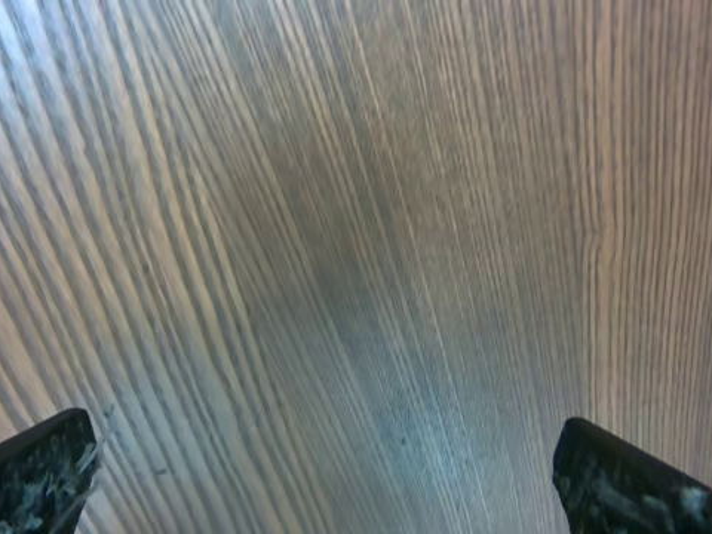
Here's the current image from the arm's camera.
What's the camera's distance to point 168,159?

5.7 inches

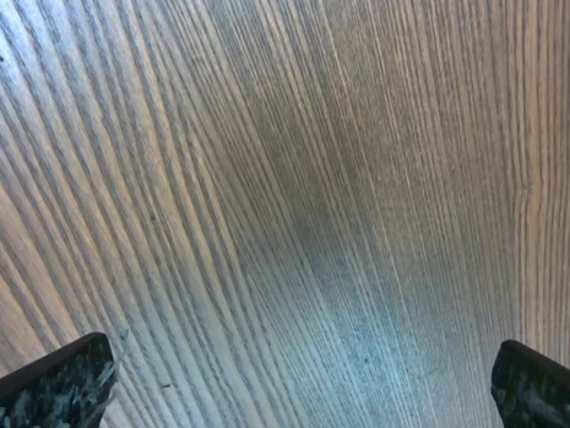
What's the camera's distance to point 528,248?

6.9 inches

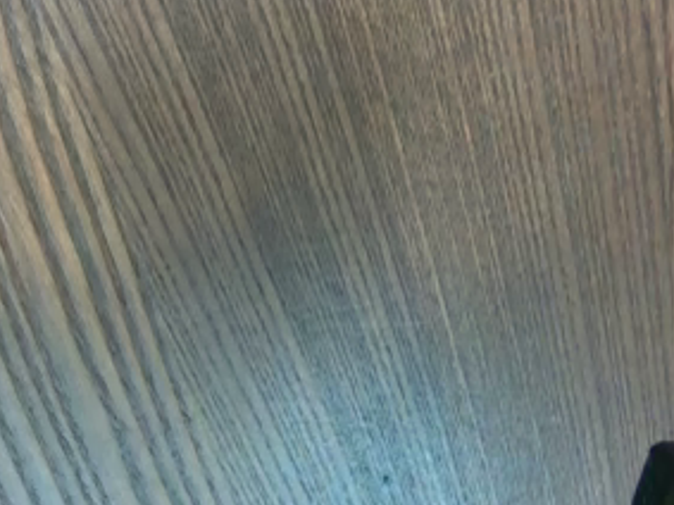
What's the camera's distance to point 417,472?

8.2 inches

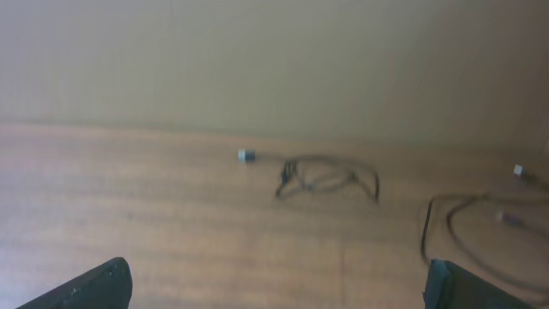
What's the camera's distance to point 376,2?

20.5 inches

